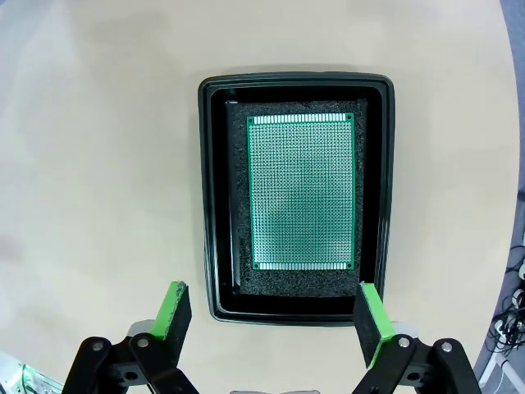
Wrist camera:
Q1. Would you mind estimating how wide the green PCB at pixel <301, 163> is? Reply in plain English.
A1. Roughly 7.9 centimeters.

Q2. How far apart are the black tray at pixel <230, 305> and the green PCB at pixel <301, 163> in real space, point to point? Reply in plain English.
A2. Looks like 12.8 centimeters.

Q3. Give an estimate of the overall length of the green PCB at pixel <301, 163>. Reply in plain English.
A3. Best guess, 11.9 centimeters.

